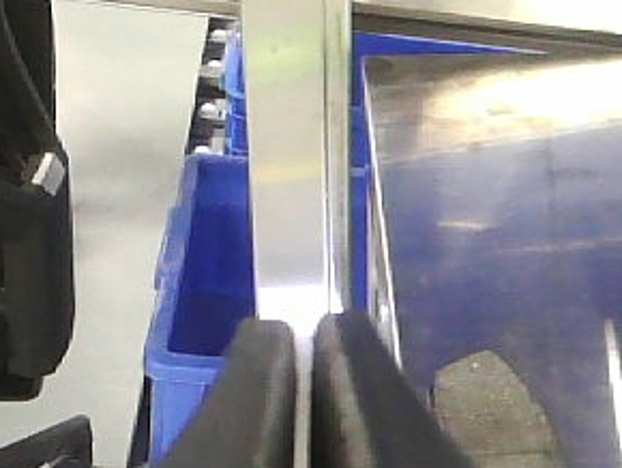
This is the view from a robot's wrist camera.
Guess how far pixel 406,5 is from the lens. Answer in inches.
About 24 inches
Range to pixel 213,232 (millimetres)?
About 1131 millimetres
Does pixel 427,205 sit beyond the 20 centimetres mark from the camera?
Yes
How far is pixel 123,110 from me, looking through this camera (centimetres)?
About 236 centimetres
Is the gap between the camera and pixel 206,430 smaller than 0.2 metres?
Yes
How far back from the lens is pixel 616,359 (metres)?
About 0.38 metres
